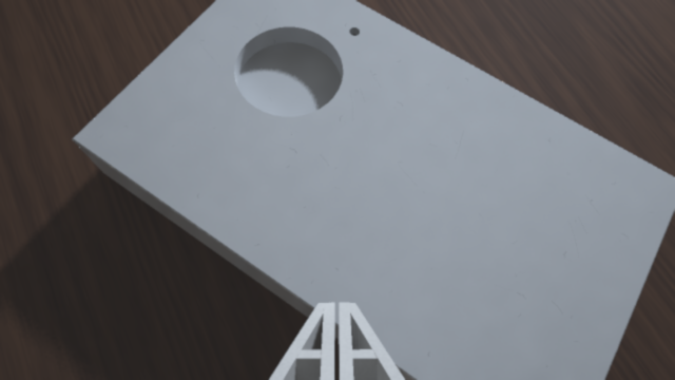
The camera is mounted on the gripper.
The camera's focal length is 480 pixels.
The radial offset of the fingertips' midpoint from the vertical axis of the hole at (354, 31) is 11.5 centimeters.
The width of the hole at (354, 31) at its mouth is 0.4 centimeters.
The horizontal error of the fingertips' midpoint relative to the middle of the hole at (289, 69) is 9.7 centimeters.
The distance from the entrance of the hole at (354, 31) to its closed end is 0.4 centimeters.
